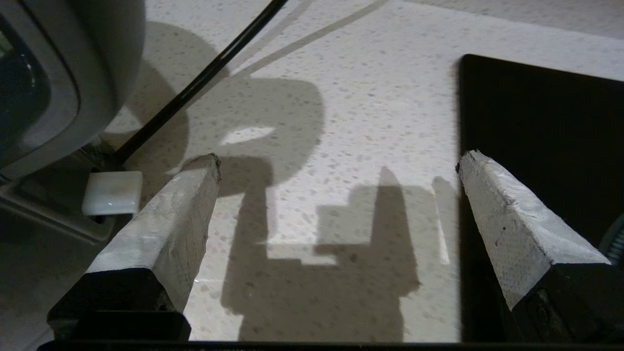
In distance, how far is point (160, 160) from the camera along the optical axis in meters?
0.179

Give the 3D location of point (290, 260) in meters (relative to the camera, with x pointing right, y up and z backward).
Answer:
(-0.012, -0.040, -0.160)

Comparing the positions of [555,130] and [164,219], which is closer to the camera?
[164,219]

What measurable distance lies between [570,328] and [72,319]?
0.099m

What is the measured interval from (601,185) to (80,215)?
26.4 centimetres

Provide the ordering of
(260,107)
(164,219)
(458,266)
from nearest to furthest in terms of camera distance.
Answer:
1. (164,219)
2. (458,266)
3. (260,107)

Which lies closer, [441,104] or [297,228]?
[297,228]

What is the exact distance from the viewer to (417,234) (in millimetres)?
171

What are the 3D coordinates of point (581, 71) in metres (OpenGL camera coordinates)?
(0.194, 0.079, -0.228)

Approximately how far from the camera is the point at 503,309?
0.511 feet

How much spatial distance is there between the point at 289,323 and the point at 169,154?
0.113m

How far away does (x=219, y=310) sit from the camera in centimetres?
14.8

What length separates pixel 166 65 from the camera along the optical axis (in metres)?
0.209

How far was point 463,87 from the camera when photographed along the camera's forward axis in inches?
8.52

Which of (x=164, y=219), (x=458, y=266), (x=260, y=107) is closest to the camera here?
(x=164, y=219)

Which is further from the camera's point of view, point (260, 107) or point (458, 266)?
point (260, 107)

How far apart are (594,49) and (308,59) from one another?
21.2cm

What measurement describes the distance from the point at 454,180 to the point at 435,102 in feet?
0.191

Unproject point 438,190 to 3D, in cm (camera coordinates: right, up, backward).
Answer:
(7.3, -0.6, -18.4)

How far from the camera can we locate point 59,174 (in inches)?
4.22

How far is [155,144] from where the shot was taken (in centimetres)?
18.3

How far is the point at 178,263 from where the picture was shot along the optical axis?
3.28 inches

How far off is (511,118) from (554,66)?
6.9 centimetres
